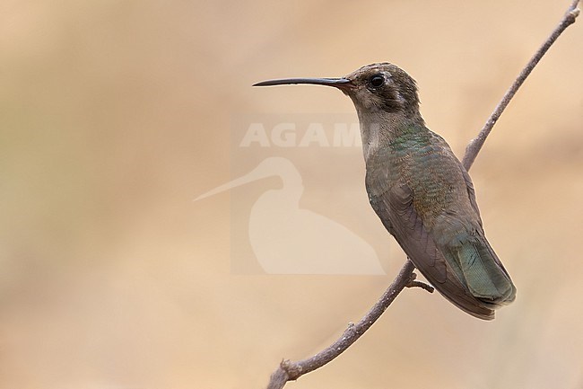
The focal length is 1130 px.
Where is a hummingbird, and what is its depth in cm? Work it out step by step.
Pixel: (421, 190)
Edges: (354, 71), (492, 317)
Span in pixels = √((492 − 354)² + (317 − 71)²) = 282 px
True span ≈ 6.2 cm
Distance from the camera = focal length × true span / span in pixels = 1130 × 6.2 / 282 = 24.8 cm
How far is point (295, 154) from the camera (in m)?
0.304
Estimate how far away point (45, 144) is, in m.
0.312
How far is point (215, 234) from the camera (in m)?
0.314
